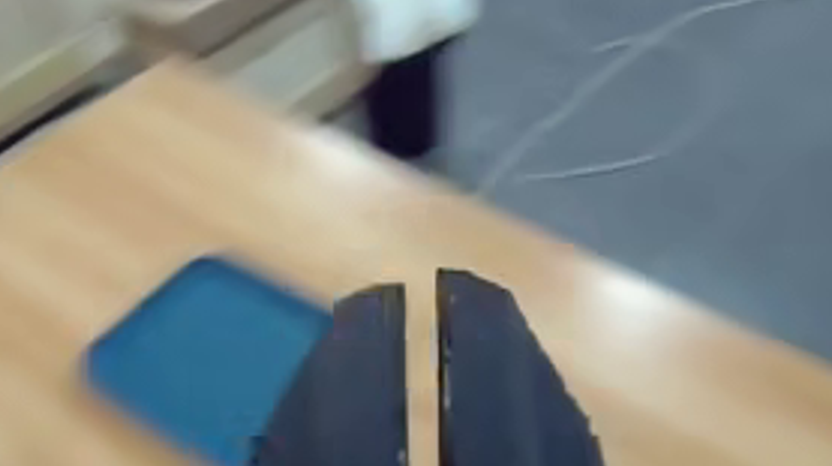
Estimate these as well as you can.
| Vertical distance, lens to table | 550 millimeters. |
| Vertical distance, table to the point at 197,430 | 0 millimeters. |
